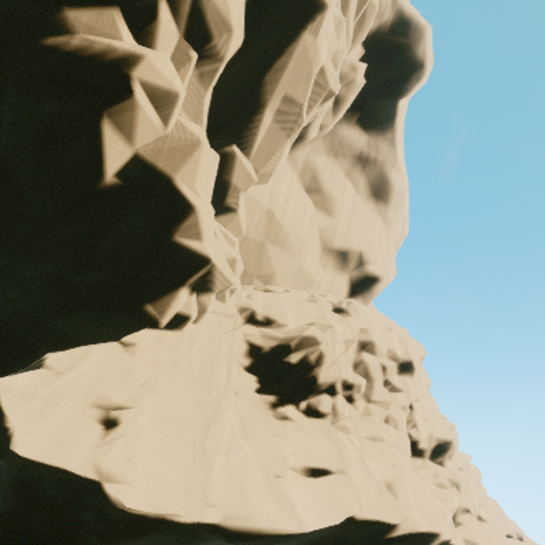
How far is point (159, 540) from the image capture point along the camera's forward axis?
19.6 ft

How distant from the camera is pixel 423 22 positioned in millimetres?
25329

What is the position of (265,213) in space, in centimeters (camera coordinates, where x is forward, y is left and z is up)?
(1993, 33, 259)

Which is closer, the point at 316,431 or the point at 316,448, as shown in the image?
the point at 316,448

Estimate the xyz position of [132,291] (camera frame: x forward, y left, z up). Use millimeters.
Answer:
(10868, 3514, -512)

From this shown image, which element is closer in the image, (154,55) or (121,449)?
(121,449)

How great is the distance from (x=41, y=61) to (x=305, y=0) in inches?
344

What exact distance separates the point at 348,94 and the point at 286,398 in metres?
17.0

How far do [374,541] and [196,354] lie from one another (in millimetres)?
6071

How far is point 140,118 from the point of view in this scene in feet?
33.8

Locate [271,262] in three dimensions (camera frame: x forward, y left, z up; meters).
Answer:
(20.74, 0.09, 0.39)

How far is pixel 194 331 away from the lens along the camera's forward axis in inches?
492

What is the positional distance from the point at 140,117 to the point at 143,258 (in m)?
3.31

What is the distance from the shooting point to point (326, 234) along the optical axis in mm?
24079

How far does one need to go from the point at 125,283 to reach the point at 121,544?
6366 mm

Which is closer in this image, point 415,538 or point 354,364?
point 415,538

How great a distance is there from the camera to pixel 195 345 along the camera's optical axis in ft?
38.9

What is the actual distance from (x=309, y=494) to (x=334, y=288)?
1834 centimetres

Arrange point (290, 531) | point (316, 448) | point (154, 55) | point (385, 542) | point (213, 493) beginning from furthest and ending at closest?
point (154, 55), point (316, 448), point (385, 542), point (213, 493), point (290, 531)

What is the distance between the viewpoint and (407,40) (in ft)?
82.2

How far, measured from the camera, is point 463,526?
41.1 ft

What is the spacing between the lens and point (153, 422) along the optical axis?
24.0 ft

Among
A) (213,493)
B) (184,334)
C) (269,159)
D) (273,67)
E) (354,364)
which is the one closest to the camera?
(213,493)
